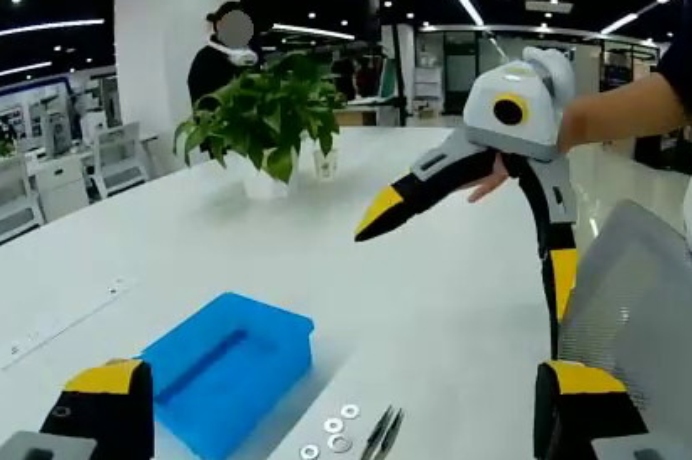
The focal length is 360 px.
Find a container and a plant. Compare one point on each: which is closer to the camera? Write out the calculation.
Container: pixel (230, 358), depth ≈ 34.2 cm
Plant: pixel (257, 118), depth ≈ 70.6 cm
Compare the depths: 34.2 < 70.6
Closer: container
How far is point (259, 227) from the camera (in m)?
0.685
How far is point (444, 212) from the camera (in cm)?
69.6
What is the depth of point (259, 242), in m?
0.621
